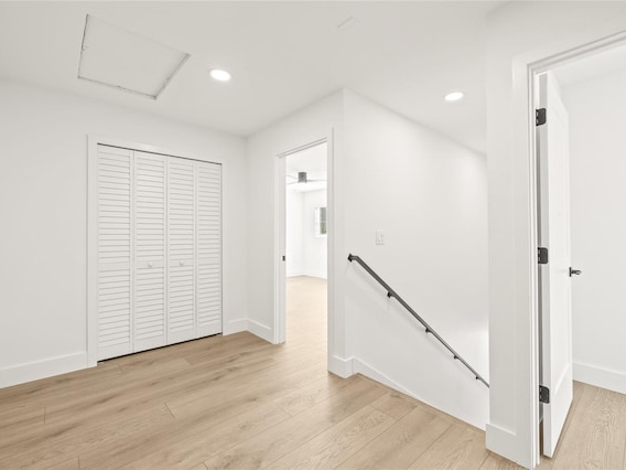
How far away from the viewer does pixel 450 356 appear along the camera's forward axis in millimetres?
3540

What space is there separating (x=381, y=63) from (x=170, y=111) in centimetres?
216

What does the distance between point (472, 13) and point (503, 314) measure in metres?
1.70

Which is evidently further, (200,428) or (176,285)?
(176,285)

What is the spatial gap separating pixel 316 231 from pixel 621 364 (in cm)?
716

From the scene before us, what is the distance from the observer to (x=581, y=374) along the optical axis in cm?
234

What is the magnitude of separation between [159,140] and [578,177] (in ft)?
12.9

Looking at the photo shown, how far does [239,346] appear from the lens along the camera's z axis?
3.26 meters

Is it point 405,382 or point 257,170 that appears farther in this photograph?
point 257,170

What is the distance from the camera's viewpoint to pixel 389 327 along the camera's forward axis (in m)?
2.86

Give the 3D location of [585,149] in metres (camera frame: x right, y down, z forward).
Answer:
(2.21, -0.69, 2.38)

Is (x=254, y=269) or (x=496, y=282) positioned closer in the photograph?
(x=496, y=282)

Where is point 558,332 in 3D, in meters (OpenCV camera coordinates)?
(1.43, 0.57, 1.72)

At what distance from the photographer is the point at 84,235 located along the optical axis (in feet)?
9.19

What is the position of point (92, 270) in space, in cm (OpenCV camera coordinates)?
(-204, 33, 283)

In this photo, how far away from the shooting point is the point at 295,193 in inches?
365

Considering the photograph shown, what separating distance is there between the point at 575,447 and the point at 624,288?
4.34 feet

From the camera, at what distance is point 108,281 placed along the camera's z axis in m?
2.95

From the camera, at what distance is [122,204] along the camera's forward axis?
3.04 m

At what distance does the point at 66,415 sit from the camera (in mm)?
2052

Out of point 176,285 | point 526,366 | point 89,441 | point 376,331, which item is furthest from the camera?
point 176,285

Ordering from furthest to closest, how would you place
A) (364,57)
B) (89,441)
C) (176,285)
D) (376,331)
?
(176,285)
(376,331)
(364,57)
(89,441)

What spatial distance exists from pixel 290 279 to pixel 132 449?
271 inches
